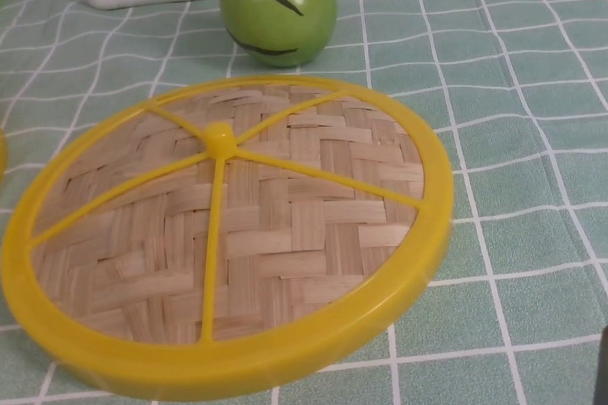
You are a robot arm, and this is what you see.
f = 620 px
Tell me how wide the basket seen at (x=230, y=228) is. 21 cm.
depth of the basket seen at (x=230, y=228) 28 cm.
